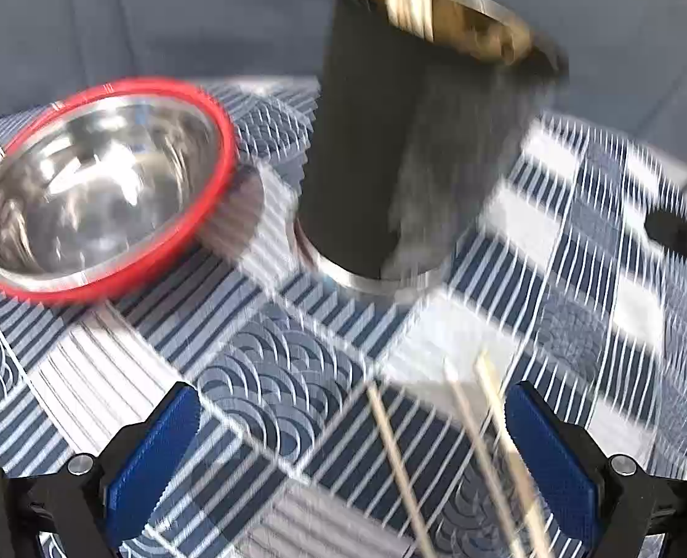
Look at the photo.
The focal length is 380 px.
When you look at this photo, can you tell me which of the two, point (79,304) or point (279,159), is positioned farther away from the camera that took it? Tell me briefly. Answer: The more distant is point (279,159).
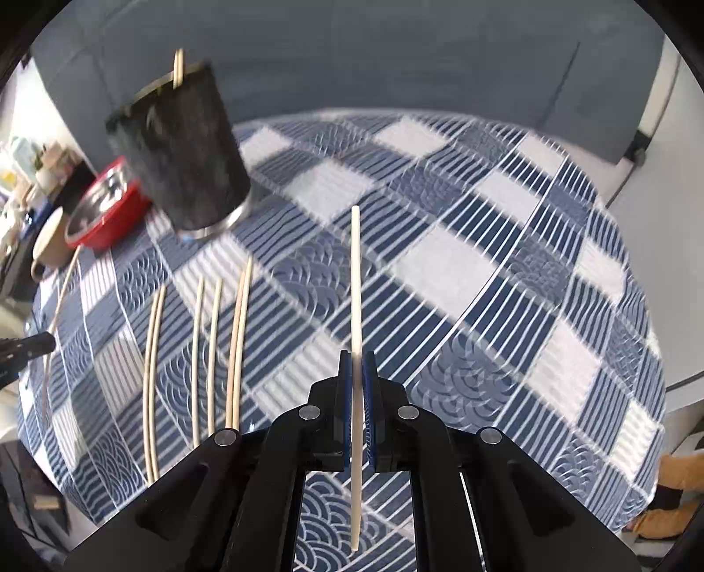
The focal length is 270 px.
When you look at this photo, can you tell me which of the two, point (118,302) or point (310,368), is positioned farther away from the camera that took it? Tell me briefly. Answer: The more distant is point (118,302).
